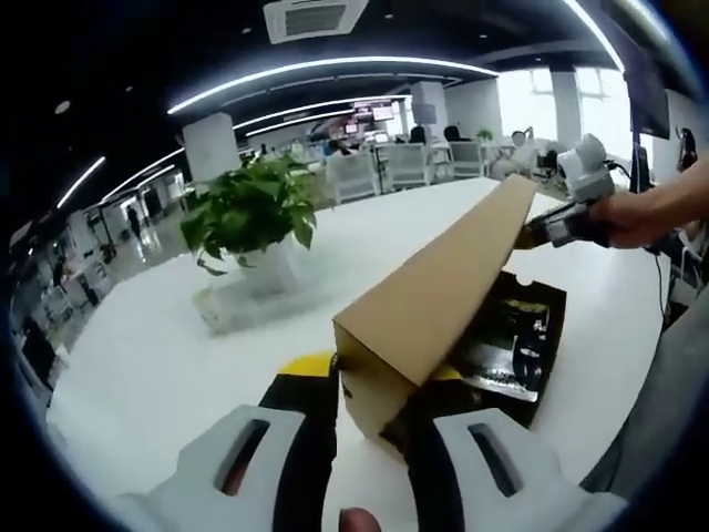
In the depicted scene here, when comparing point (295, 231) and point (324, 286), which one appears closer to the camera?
point (295, 231)

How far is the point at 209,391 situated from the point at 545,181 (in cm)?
541.9

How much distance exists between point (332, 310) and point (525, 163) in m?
3.89

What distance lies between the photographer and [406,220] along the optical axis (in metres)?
0.80

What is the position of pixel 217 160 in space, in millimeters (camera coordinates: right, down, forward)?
(-3276, -2163, 4178)

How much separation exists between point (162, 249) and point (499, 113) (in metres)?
8.20

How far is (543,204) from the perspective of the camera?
76.5cm

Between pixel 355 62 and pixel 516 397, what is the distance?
5.42 metres

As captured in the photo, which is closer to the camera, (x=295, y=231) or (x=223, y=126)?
(x=295, y=231)

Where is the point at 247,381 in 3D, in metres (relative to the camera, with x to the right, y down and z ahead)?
(-0.192, 0.205, 0.313)

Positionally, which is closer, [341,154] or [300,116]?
[341,154]

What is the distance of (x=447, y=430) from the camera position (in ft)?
0.17

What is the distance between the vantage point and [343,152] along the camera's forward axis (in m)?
2.54

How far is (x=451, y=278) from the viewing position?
101 millimetres

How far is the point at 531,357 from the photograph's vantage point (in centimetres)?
20.1

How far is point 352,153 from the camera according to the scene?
2459mm

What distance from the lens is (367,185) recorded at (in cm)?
260.3
